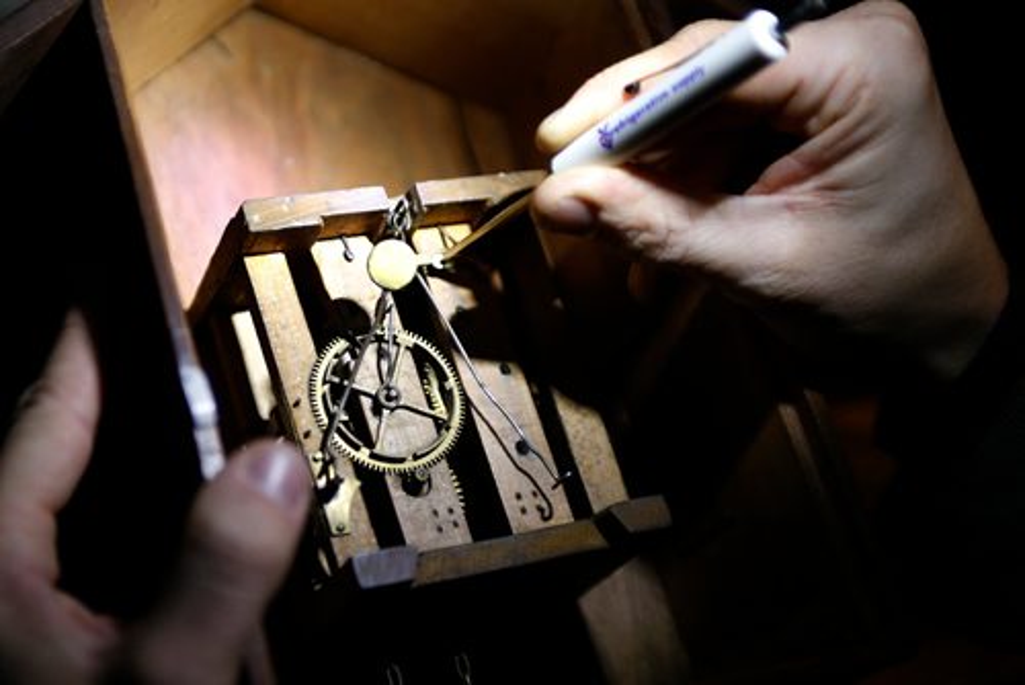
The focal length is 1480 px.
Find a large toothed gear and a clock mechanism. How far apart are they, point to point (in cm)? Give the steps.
Large toothed gear: at (388, 400), depth ≈ 53.9 cm
Clock mechanism: at (415, 378), depth ≈ 55.7 cm
Difference in the image plane ≈ 1.2 cm
Depth difference = 55.7 − 53.9 = 1.8 cm
Straight-line distance = √(difference in the image plane² + depth difference²) = √(1.2² + 1.8²) = 2.2 cm
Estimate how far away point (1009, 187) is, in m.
0.735
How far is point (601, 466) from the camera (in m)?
0.568
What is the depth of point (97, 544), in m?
0.517
